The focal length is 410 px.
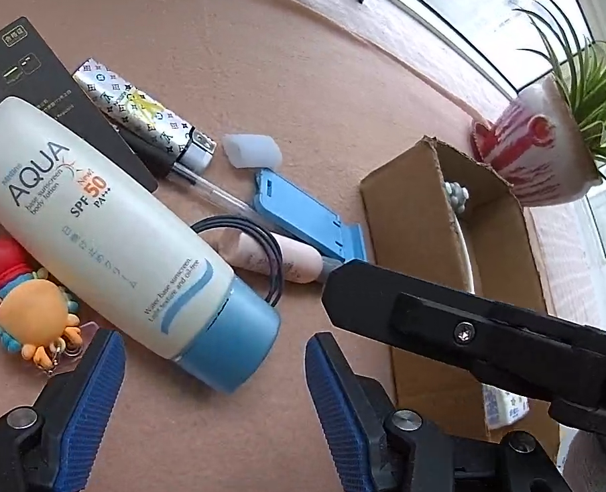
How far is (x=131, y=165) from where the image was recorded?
15.7cm

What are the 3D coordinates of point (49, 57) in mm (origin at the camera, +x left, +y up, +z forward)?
(101, 79, 133)

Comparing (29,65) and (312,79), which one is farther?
(312,79)

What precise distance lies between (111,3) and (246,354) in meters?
0.216

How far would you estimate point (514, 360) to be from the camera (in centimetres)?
8.6

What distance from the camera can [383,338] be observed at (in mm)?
107

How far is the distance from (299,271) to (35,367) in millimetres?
130

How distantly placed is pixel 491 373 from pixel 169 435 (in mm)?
123

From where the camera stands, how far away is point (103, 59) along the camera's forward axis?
0.606 ft

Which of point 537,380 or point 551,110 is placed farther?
point 551,110

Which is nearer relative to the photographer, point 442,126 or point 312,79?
point 312,79

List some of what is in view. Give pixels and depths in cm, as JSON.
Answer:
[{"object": "open cardboard box", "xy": [436, 201], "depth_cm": 23.8}, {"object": "potted plant", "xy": [543, 147], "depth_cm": 42.6}, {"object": "white AQUA sunscreen tube", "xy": [87, 228], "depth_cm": 12.5}]

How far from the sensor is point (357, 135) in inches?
12.53

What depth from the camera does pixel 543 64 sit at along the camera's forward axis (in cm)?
86.6

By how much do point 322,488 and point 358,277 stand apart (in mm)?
141

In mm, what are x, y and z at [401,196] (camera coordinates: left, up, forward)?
(-64, 31, 260)

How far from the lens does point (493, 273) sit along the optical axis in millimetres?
363

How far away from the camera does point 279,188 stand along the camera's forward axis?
0.227m
